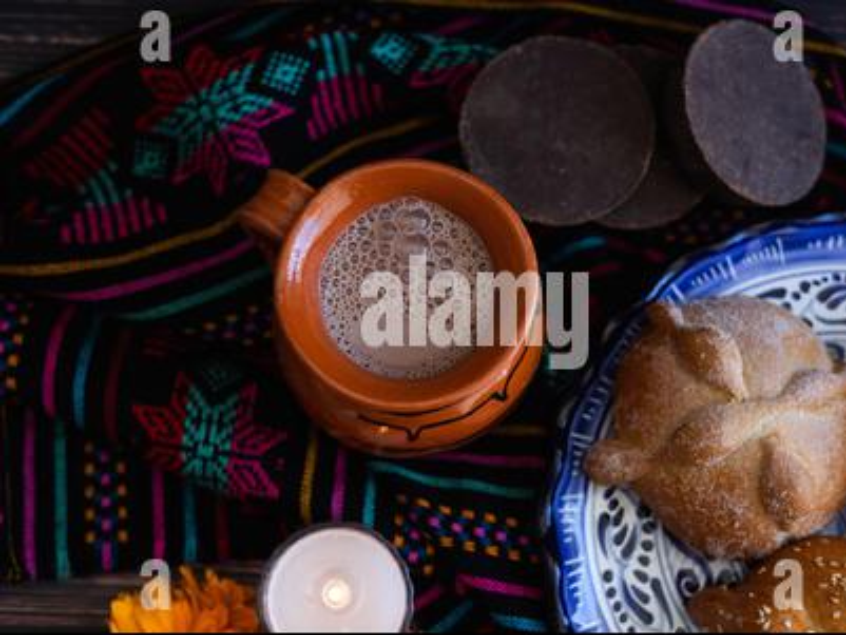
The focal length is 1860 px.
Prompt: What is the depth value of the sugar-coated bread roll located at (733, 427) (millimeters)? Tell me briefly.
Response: Around 600 millimetres.

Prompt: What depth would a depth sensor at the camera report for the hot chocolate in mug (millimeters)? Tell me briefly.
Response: Its depth is about 587 millimetres.

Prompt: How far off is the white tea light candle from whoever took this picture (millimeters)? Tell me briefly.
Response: Roughly 627 millimetres from the viewpoint.

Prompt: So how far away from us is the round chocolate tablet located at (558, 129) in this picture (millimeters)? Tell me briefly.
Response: The camera is 653 millimetres from the round chocolate tablet located at (558, 129).

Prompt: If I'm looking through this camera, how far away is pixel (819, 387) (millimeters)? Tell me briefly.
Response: 609 millimetres or so.

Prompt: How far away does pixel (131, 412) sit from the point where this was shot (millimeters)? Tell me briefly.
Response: That's 655 millimetres.

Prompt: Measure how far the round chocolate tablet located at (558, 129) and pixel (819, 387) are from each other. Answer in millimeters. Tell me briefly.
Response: 130 millimetres

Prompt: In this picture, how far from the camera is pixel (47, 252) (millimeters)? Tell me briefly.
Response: About 661 millimetres.

